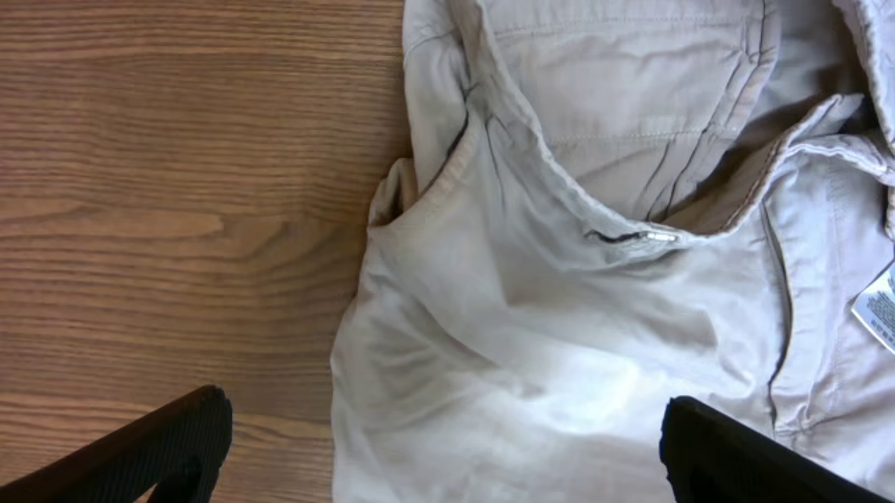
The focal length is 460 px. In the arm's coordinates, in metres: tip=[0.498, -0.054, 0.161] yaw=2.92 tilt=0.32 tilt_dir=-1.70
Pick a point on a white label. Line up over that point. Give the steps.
White label: at (864, 309)
Going straight down, the gripper lands at: (456, 276)
Gap right in the image ≈ 0.226 m
Gap up in the image ≈ -0.018 m
Image right, in the arm's axes = (cos(yaw), sin(yaw)) = (cos(2.92), sin(2.92)) = (-0.976, 0.220)
Image up, in the arm's axes = (-sin(yaw), cos(yaw)) = (-0.220, -0.976)
Move = gap right × image right + gap up × image up = 0.226 × (-0.976, 0.220) + (-0.018) × (-0.220, -0.976) = (-0.217, 0.067) m
New position = tip + move = (0.498, -0.054) + (-0.217, 0.067) = (0.281, 0.013) m
Distance to move = √((-0.217)² + 0.067²) = 0.227 m
Lined up before the move (within 0.02 m)? 0.227 ≥ 0.02, so no
